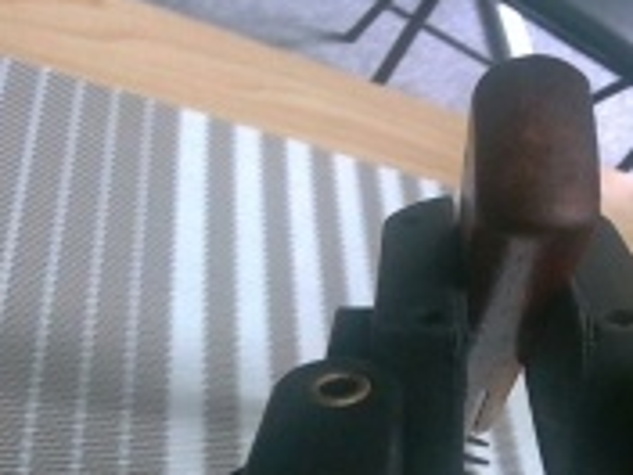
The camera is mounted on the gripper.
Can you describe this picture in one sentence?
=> A black gripper holds a dark brown, rounded object above a striped grey and white mat on a light wooden surface.
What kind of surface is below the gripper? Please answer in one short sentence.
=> It's a light wooden surface with a striped grey and white mat on it.
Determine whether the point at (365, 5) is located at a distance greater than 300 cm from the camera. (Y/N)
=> N
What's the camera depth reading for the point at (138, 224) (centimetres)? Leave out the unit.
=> 27.8
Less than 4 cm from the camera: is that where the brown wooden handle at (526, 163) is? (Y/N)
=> N
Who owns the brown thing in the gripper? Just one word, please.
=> Unknown
